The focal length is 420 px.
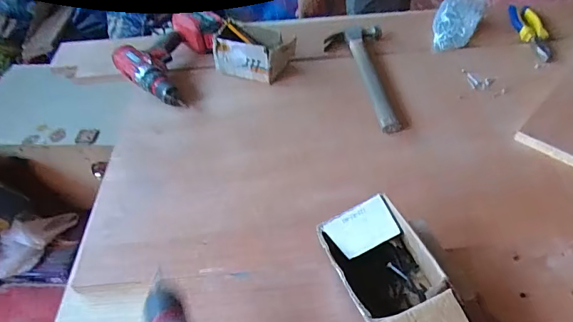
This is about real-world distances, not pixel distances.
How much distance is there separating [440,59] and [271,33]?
0.343 meters

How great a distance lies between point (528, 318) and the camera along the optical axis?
1.536ft

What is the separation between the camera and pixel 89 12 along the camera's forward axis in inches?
71.29

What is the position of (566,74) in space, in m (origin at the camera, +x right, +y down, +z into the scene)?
(0.514, -0.159, 0.764)

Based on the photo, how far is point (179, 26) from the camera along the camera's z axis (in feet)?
2.785

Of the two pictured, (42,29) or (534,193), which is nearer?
(534,193)

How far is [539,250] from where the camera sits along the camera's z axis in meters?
0.527

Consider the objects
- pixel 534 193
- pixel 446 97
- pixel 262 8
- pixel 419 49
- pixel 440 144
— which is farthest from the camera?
pixel 262 8

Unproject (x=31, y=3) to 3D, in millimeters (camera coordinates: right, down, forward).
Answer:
(-1108, -683, 1813)

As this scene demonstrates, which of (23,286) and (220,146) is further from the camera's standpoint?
(23,286)

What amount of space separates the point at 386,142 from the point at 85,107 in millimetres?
1134

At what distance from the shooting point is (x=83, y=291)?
0.545m

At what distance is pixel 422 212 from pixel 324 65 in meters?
0.374

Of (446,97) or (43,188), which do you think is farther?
(43,188)

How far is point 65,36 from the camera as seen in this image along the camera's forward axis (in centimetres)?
181.0

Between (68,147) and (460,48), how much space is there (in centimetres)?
112.8

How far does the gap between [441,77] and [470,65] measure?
0.236ft

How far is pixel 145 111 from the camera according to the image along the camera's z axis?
2.452 feet

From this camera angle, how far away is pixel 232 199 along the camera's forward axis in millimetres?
625

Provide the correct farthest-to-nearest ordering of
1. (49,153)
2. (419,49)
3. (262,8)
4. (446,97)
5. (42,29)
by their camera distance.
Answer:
(42,29), (262,8), (49,153), (419,49), (446,97)

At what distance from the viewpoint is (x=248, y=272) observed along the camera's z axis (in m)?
0.544

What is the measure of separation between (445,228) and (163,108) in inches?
20.16

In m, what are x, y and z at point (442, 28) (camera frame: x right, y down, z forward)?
(0.320, -0.272, 0.852)
